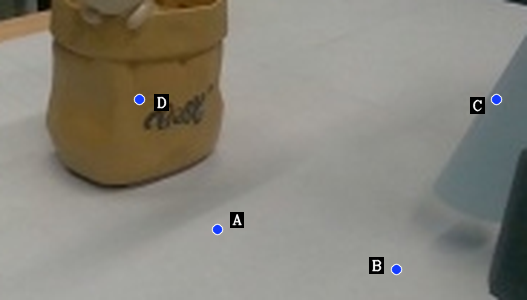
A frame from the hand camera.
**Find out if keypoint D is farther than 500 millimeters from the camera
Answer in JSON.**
{"estimate": false}

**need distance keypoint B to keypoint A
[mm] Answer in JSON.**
{"estimate_mm": 71}

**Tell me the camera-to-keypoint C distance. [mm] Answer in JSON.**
{"estimate_mm": 245}

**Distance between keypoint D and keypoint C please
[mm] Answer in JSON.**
{"estimate_mm": 135}

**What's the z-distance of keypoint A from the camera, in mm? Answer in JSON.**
{"estimate_mm": 258}

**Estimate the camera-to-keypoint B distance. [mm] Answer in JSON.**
{"estimate_mm": 249}

